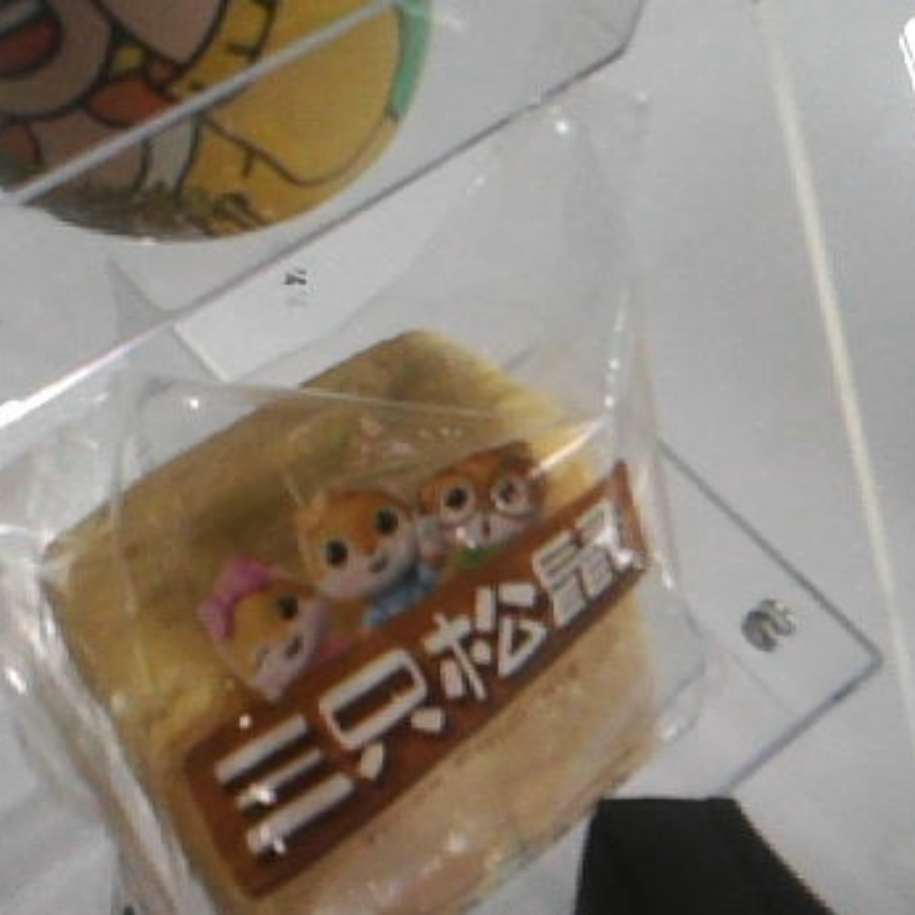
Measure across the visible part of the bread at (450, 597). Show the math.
Real span ≈ 7.3 cm
Opposite edges: (150, 798), (626, 480)
Apparent span = √((626 - 150)² + (798 - 480)²) = 572 px
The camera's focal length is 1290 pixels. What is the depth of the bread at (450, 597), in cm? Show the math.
Distance from the camera = focal length · real span / apparent span = 1290 · 7.3 / 572 = 16.5 cm
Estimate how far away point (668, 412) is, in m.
0.382
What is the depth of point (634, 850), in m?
0.102
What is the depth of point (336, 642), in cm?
15.1
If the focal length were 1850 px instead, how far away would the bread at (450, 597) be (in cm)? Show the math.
Distance from the camera = focal length · real span / apparent span = 1850 · 7.3 / 572 = 23.6 cm
